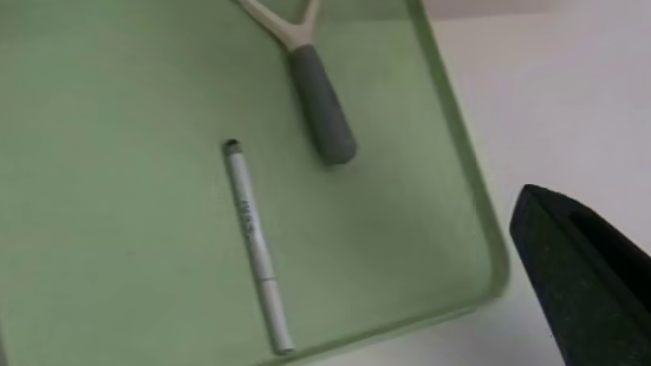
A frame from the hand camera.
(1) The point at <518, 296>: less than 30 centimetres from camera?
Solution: no
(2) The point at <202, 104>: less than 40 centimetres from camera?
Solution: no
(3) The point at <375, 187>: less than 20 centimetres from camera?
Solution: no
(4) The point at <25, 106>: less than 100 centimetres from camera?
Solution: yes
